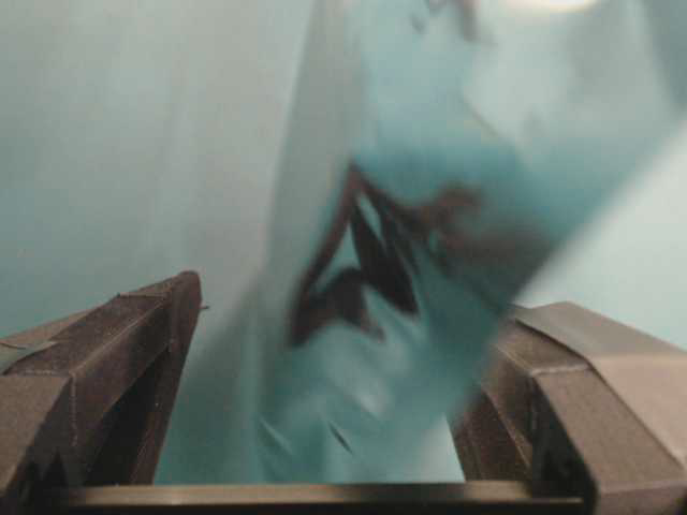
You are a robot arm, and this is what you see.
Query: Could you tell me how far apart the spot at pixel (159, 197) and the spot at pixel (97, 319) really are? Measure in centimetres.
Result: 9.9 centimetres
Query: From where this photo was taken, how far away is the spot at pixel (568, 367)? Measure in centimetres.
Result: 9.0 centimetres
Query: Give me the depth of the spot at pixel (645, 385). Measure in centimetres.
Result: 8.6 centimetres
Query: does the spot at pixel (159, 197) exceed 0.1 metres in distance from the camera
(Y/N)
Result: Y
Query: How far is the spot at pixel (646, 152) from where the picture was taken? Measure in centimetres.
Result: 24.4 centimetres
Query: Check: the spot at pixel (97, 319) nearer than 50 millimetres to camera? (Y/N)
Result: N
